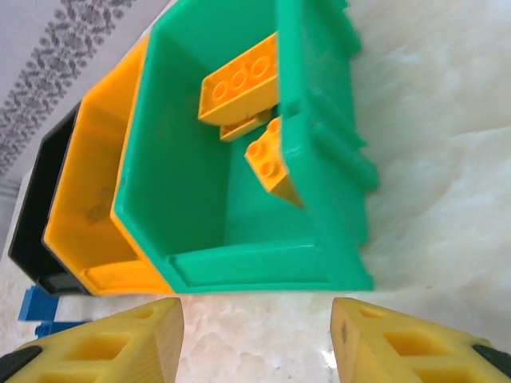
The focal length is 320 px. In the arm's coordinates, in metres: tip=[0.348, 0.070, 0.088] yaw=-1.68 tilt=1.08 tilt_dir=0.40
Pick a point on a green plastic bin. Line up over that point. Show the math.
Green plastic bin: at (192, 203)
Going straight down, the gripper lands at: (369, 321)
Error right in the picture ≈ -0.087 m
Error up in the picture ≈ 0.073 m
Picture right, in the arm's axes = (cos(yaw), sin(yaw)) = (cos(-1.68), sin(-1.68)) = (-0.109, -0.994)
Picture up, in the arm's axes = (-sin(yaw), cos(yaw)) = (0.994, -0.109)
Move = error right * picture right + error up * picture up = -0.087 * (-0.109, -0.994) + 0.073 * (0.994, -0.109) = (0.082, 0.079) m
New position = tip + move = (0.348, 0.070) + (0.082, 0.079) = (0.430, 0.149) m
Distance to move = sqrt(0.082^2 + 0.079^2) = 0.114 m
Lined up to begin with (within 0.02 m)? 0.114 >= 0.02, so no
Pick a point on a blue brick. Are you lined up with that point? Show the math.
Blue brick: at (40, 305)
Going straight down, the gripper lands at: (369, 321)
Error right in the picture ≈ -0.410 m
Error up in the picture ≈ 0.032 m
Picture right, in the arm's axes = (cos(yaw), sin(yaw)) = (cos(-1.68), sin(-1.68)) = (-0.109, -0.994)
Picture up, in the arm's axes = (-sin(yaw), cos(yaw)) = (0.994, -0.109)
Move = error right * picture right + error up * picture up = -0.410 * (-0.109, -0.994) + 0.032 * (0.994, -0.109) = (0.076, 0.404) m
New position = tip + move = (0.348, 0.070) + (0.076, 0.404) = (0.424, 0.474) m
Distance to move = sqrt(0.076^2 + 0.404^2) = 0.411 m
Lined up (within 0.02 m)? 0.411 >= 0.02, so no
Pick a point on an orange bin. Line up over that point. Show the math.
Orange bin: at (110, 265)
Going straight down, the gripper lands at: (369, 321)
Error right in the picture ≈ -0.170 m
Error up in the picture ≈ 0.043 m
Picture right, in the arm's axes = (cos(yaw), sin(yaw)) = (cos(-1.68), sin(-1.68)) = (-0.109, -0.994)
Picture up, in the arm's axes = (-sin(yaw), cos(yaw)) = (0.994, -0.109)
Move = error right * picture right + error up * picture up = -0.170 * (-0.109, -0.994) + 0.043 * (0.994, -0.109) = (0.061, 0.164) m
New position = tip + move = (0.348, 0.070) + (0.061, 0.164) = (0.409, 0.234) m
Distance to move = sqrt(0.061^2 + 0.164^2) = 0.175 m
Lined up to begin with (within 0.02 m)? 0.175 >= 0.02, so no
